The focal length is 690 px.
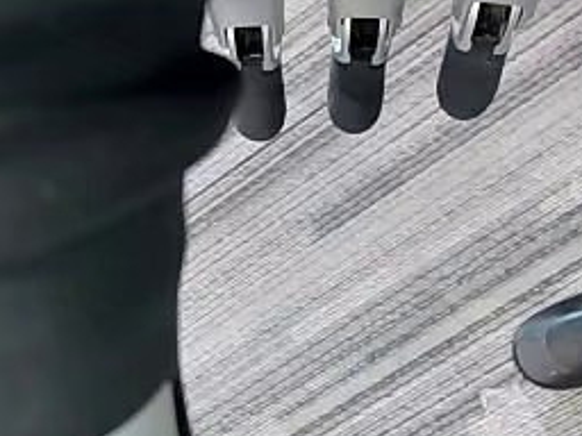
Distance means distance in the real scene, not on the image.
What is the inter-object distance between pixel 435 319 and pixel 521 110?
197mm

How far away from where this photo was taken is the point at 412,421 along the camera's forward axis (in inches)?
24.17

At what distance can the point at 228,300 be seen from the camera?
0.68m

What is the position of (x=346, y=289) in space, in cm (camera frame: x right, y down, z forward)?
(5.2, 6.6, 63.7)

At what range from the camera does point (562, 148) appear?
573 mm

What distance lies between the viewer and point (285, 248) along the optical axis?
66.0 cm

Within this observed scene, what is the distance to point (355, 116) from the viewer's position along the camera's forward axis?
0.675 ft

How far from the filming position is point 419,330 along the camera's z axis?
61.2 centimetres

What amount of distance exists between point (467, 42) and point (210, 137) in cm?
11.9

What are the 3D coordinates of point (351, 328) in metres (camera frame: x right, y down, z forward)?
(0.056, 0.100, 0.635)

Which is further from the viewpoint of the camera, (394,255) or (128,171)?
(394,255)

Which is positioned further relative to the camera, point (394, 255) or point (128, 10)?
point (394, 255)

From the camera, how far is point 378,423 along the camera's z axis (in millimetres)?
625

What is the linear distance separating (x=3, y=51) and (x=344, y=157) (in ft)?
1.96

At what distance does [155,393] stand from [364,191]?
568 millimetres

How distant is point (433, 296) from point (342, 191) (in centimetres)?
12.6

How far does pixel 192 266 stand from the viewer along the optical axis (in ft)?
2.27

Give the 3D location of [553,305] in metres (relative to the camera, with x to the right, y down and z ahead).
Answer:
(0.217, 0.072, 0.568)

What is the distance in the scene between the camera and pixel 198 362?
0.69m
